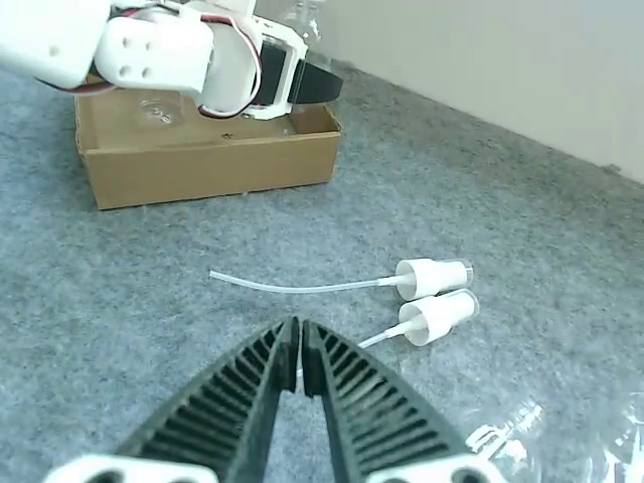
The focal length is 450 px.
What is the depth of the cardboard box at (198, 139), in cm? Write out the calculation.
True size ≈ 15.4 cm
Edges: (80, 153), (337, 123)
Size in the image = √((337 − 80)² + (153 − 123)²) = 259 px
Depth = focal length × true size ÷ size in the image = 450 × 15.4 ÷ 259 = 26.8 cm
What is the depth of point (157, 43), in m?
0.182
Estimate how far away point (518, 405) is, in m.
0.222
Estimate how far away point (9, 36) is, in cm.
15.2
